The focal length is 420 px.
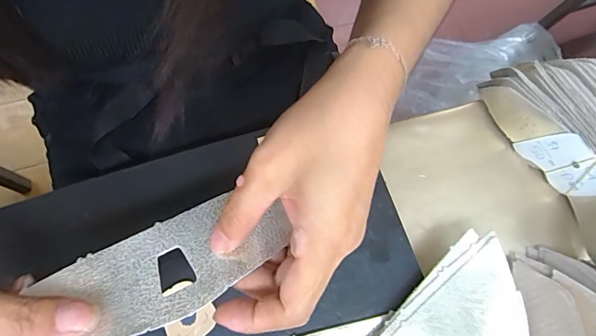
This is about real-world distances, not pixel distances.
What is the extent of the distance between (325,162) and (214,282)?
0.088 metres

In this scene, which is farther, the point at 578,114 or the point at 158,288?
the point at 578,114

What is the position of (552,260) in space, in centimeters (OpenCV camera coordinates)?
(19.0, 6.8, 32.1)

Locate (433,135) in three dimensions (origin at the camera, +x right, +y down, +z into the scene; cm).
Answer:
(11.8, -2.9, 36.2)

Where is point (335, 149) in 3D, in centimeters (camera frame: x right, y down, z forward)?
(1.7, -0.9, 18.7)

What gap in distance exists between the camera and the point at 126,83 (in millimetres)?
352

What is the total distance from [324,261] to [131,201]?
0.215 metres

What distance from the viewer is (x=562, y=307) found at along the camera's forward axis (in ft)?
0.978

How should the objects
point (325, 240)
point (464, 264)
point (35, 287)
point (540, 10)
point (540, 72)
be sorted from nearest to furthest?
point (325, 240) → point (35, 287) → point (464, 264) → point (540, 72) → point (540, 10)

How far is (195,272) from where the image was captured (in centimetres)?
22.5

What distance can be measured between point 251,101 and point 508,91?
0.223m

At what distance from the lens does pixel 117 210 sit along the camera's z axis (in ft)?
1.124

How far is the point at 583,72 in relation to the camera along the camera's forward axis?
0.336 metres

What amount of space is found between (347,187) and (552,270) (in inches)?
8.49

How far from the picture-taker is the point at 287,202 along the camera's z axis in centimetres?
20.1

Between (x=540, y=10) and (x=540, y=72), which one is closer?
(x=540, y=72)

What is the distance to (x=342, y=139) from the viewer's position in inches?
7.43

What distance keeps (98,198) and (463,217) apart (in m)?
0.293

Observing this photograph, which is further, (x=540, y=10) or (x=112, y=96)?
(x=540, y=10)

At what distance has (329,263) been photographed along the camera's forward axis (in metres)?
0.189

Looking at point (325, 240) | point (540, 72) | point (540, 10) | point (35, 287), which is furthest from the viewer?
point (540, 10)

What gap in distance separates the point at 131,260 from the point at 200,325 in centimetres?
9.1

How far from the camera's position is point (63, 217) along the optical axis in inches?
13.12
